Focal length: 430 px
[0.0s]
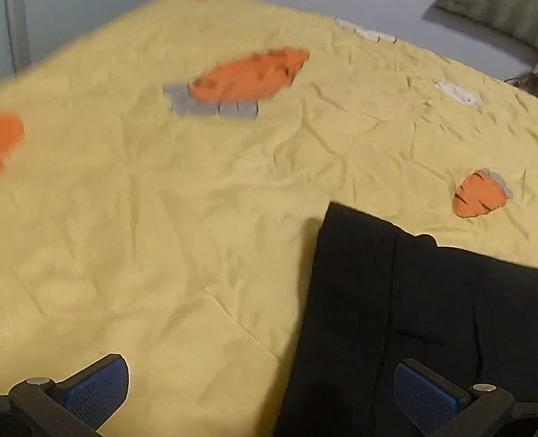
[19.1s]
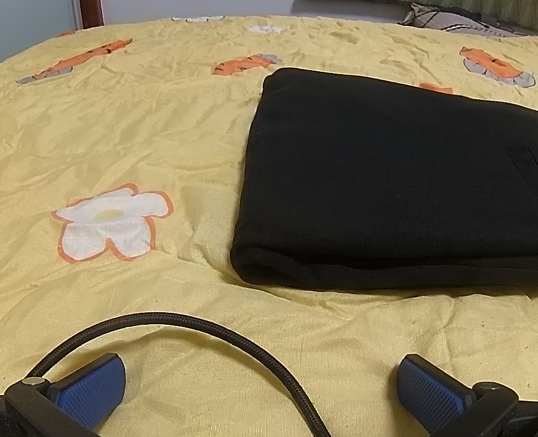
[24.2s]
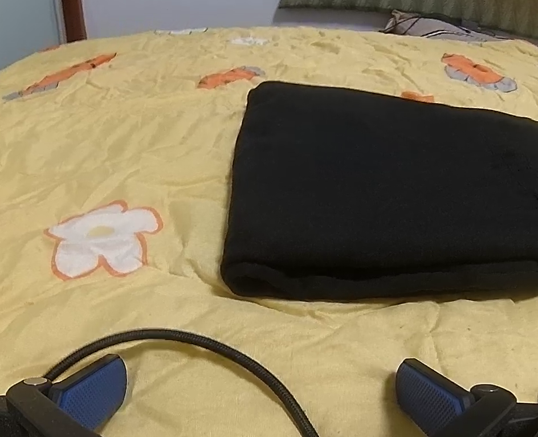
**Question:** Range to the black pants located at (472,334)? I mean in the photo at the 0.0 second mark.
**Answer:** 231 millimeters

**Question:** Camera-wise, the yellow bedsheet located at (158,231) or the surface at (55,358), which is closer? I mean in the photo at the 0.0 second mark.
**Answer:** The surface at (55,358)

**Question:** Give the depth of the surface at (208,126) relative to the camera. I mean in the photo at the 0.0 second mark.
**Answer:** 350 millimeters

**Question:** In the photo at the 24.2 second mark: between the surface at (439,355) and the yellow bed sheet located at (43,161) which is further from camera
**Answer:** The yellow bed sheet located at (43,161)

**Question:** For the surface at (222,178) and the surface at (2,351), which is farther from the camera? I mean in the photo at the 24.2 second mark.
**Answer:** The surface at (222,178)

